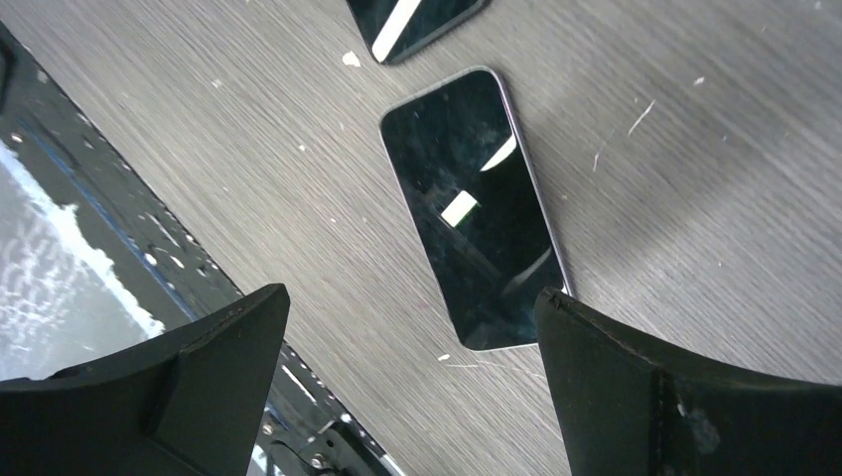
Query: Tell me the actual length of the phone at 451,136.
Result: 5.7 in
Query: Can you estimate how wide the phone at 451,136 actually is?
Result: 2.7 in
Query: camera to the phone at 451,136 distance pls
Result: 8.7 in
